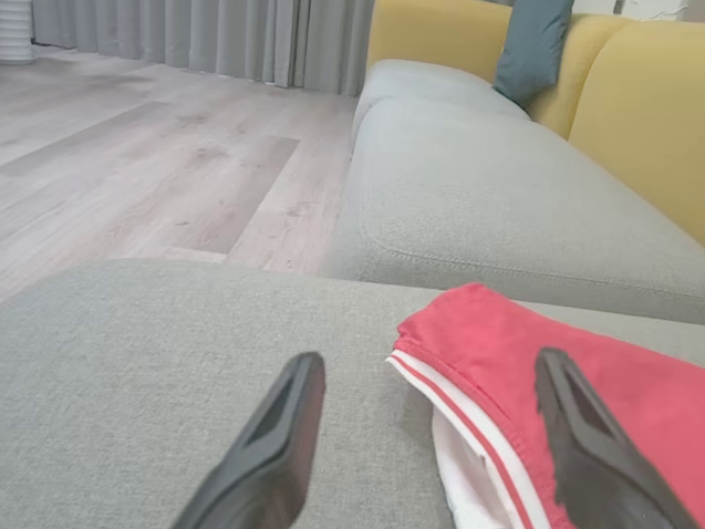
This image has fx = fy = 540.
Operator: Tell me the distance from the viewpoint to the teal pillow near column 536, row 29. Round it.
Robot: 178 centimeters.
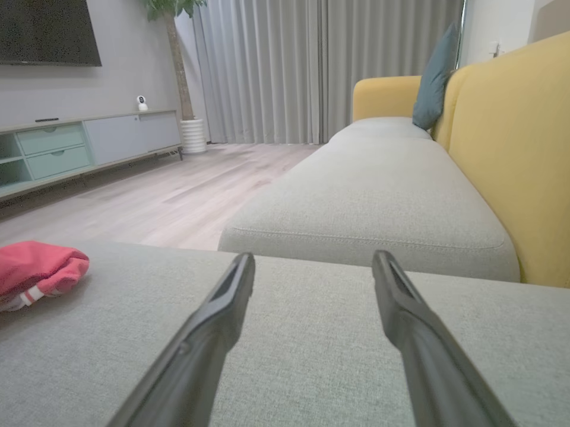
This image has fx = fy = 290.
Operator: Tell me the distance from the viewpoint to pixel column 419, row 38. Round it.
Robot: 301 centimeters.
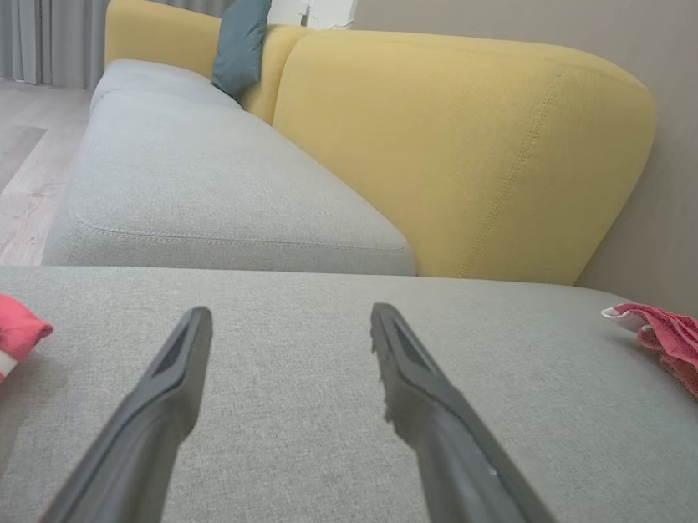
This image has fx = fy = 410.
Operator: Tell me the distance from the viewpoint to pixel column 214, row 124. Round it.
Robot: 103 centimeters.
